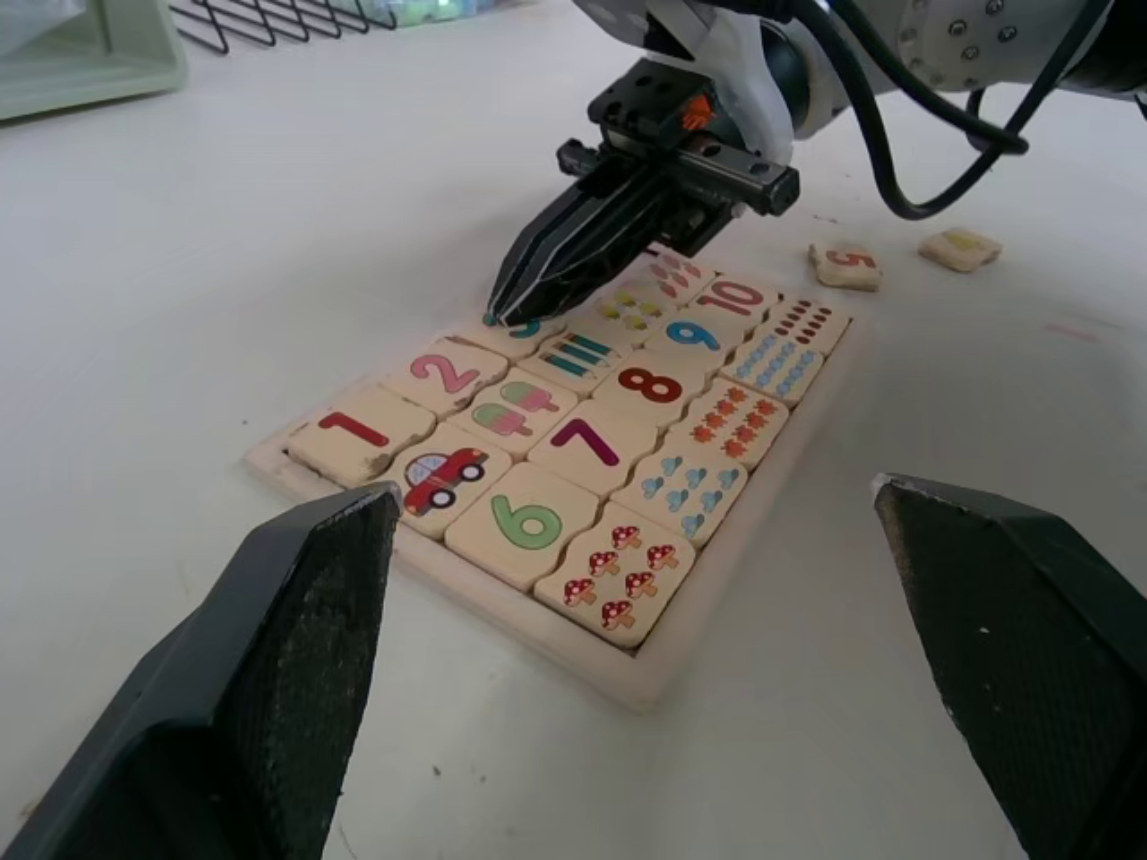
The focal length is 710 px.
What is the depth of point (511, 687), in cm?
14.9
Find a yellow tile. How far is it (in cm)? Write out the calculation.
Pixel: (959, 244)
Edges: (927, 237), (992, 263)
Apparent size = √((992 − 927)² + (263 − 237)²) = 70 px
True size ≈ 3.2 cm
Depth = focal length × true size ÷ apparent size = 710 × 3.2 ÷ 70 = 32.5 cm
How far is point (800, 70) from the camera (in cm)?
24.4
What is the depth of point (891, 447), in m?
0.224
